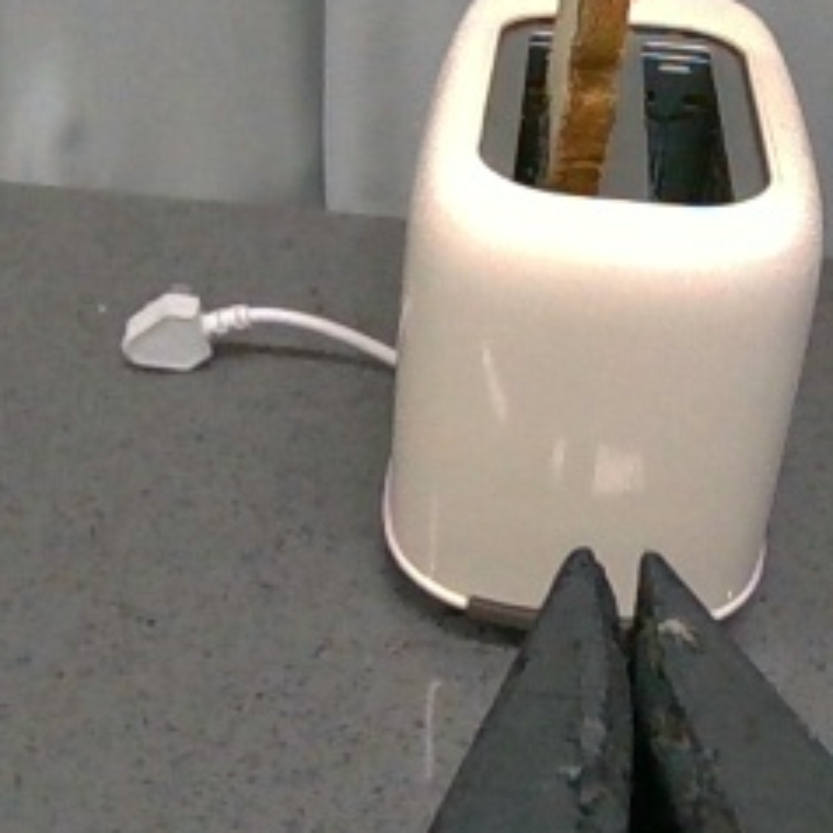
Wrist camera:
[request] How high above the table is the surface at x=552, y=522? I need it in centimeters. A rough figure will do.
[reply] 6 centimetres
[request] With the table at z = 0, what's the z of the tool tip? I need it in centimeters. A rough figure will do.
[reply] 28 centimetres
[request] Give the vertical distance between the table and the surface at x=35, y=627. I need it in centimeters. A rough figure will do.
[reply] 0 centimetres
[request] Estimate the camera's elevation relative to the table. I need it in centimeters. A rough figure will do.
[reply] 35 centimetres
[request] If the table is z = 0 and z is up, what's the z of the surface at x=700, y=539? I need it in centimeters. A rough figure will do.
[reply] 5 centimetres
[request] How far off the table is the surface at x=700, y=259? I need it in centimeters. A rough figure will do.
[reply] 16 centimetres
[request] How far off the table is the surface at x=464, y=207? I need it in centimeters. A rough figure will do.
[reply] 16 centimetres
